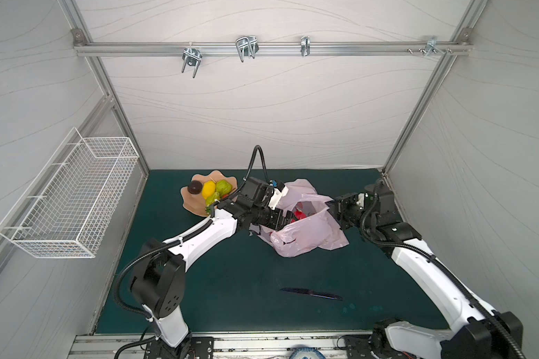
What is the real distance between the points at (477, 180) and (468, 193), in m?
0.05
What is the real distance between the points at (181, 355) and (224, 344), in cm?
14.7
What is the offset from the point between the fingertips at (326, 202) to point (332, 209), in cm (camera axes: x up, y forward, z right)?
-1.6, -7.4, -0.1
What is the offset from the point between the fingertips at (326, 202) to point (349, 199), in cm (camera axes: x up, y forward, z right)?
1.2, -9.6, 4.1
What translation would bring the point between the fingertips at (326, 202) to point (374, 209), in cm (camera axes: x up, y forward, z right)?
-0.8, -20.5, 6.1
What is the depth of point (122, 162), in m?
0.73
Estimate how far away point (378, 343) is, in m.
0.67
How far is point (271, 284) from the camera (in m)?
0.89
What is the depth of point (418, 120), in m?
1.04
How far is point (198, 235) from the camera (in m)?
0.53
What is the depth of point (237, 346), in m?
0.77
